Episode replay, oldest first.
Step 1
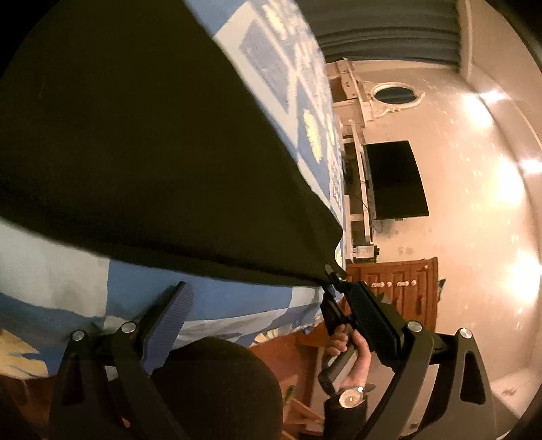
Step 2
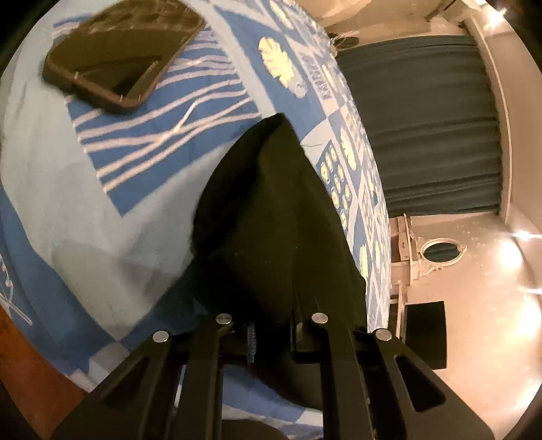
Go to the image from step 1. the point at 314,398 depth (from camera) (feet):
4.6
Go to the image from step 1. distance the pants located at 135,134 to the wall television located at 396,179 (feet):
6.4
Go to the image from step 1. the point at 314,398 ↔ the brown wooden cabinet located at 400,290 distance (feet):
4.1
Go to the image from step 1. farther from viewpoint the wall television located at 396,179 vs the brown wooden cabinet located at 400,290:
wall television
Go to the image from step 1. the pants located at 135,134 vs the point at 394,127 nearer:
pants located at 135,134
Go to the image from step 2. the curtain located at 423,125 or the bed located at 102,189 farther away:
curtain
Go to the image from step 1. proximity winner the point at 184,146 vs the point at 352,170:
point at 184,146
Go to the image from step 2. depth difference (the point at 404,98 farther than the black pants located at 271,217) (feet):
6.0
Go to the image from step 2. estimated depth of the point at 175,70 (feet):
0.3
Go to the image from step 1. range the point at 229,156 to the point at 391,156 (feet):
6.7
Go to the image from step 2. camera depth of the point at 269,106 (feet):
0.6
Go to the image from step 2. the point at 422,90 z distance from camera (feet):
5.7
